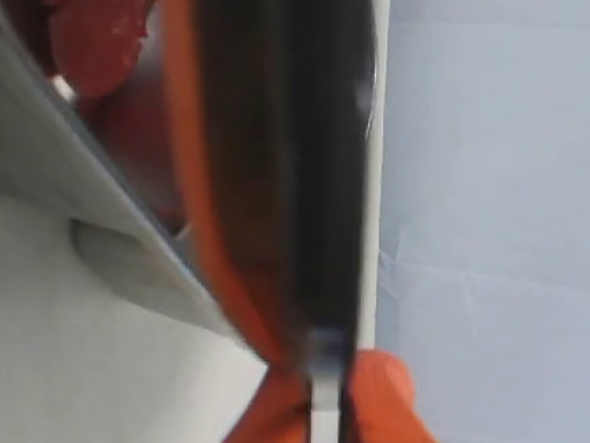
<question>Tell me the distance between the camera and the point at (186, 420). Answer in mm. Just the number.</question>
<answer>320</answer>
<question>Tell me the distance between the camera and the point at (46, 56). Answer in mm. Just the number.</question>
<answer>193</answer>
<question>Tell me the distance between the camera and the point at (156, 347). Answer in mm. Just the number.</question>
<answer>281</answer>
